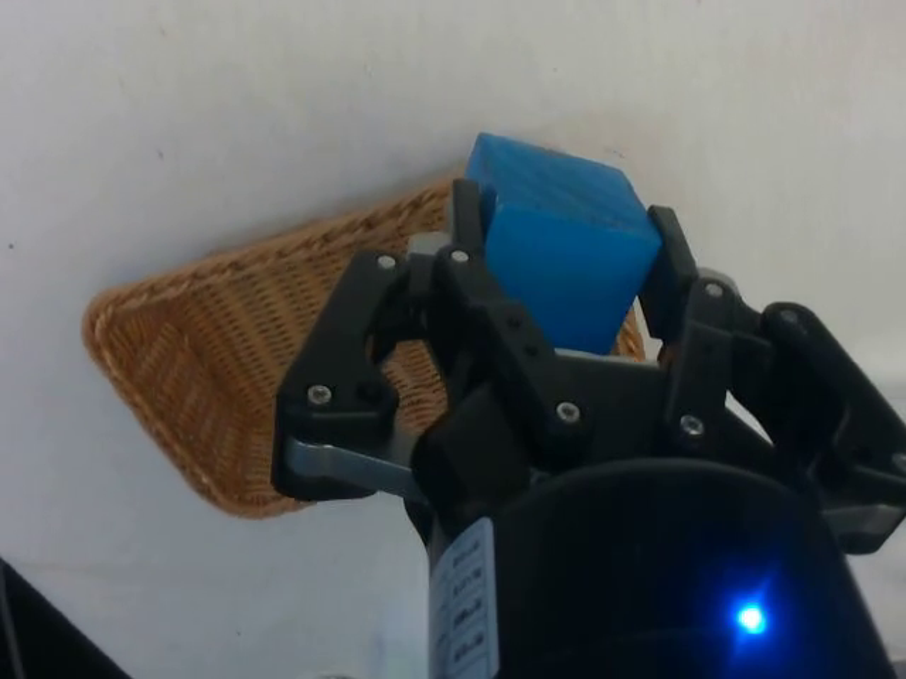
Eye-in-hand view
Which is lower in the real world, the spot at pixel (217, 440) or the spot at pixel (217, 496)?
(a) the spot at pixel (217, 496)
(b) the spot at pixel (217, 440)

(b) the spot at pixel (217, 440)

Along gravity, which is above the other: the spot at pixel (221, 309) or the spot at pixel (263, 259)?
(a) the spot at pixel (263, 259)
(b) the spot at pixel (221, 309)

(a) the spot at pixel (263, 259)

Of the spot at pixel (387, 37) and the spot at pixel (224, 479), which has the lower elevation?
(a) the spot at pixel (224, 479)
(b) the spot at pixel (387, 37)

(b) the spot at pixel (387, 37)

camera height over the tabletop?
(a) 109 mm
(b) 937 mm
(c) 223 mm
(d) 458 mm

(d) 458 mm

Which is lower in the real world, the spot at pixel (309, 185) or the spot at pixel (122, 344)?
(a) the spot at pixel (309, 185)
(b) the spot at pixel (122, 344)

(a) the spot at pixel (309, 185)

